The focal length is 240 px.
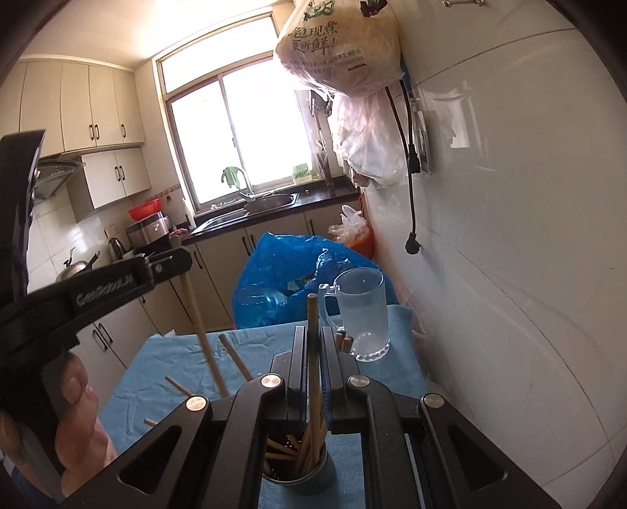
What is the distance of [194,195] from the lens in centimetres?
192.9

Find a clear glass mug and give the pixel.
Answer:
(363,313)

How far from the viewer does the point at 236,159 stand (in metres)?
1.793

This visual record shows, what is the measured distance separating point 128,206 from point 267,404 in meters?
2.422

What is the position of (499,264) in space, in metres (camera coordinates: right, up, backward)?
(0.250, 0.010, -0.243)

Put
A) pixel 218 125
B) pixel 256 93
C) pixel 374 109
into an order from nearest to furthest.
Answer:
pixel 374 109
pixel 256 93
pixel 218 125

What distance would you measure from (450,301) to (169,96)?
2.495 m

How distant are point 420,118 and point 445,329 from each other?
43.6cm

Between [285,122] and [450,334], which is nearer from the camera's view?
[450,334]

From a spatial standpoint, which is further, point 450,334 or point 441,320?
point 441,320

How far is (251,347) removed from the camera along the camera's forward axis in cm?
49.9

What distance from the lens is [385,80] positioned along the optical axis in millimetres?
302

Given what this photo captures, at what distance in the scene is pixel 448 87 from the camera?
217 mm

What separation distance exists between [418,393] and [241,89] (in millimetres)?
2190

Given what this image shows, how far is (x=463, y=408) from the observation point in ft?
1.208

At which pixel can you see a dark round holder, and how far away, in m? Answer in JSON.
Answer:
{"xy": [302, 468], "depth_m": 0.187}

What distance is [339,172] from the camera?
1.683 metres

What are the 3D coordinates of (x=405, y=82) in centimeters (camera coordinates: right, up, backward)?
(17.9, 35.2, -31.5)

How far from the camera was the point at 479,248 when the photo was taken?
288 millimetres
